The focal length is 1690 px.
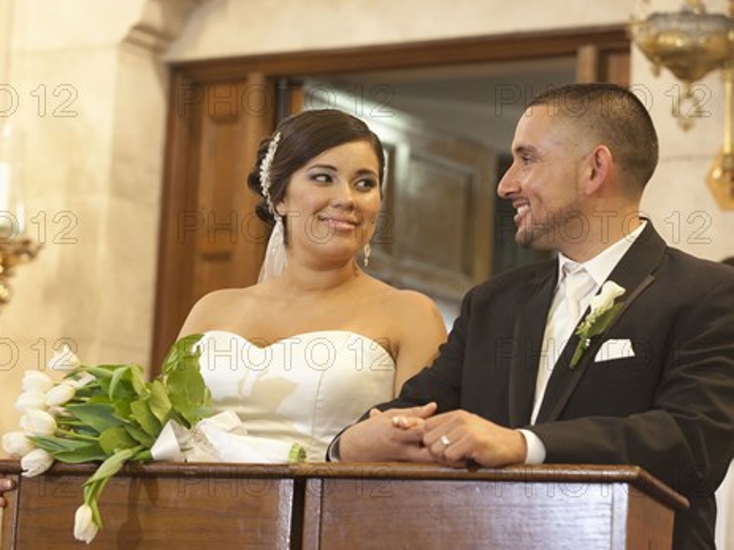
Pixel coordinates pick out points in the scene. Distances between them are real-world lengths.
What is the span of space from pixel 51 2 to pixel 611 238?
17.5 ft

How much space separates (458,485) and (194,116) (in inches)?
229

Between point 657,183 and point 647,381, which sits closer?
point 647,381

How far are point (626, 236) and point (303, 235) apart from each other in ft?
4.51

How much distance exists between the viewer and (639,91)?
6.91 m

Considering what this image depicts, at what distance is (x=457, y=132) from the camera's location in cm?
1070

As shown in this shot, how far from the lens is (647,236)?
3.56 meters

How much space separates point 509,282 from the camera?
12.2 feet

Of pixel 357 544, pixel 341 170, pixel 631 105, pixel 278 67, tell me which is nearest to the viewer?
pixel 357 544

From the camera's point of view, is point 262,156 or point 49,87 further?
point 49,87

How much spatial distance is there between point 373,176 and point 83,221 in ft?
12.0

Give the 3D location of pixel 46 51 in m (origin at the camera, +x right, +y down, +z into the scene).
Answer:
(-1.57, -1.10, 8.29)

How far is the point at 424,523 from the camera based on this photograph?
9.52 feet

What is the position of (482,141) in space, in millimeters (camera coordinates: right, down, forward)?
(728, -838, 10663)

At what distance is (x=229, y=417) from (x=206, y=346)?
3.21ft

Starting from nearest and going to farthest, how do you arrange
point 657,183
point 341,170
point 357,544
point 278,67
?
point 357,544
point 341,170
point 657,183
point 278,67

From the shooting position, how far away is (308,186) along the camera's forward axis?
4704 mm

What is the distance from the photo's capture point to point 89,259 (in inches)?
319

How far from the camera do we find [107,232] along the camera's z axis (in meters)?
8.08

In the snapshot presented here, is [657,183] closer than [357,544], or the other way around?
[357,544]

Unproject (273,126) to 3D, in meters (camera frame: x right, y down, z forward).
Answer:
(-0.46, -0.73, 8.33)

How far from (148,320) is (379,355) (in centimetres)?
383

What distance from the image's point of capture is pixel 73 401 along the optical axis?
3.47 meters
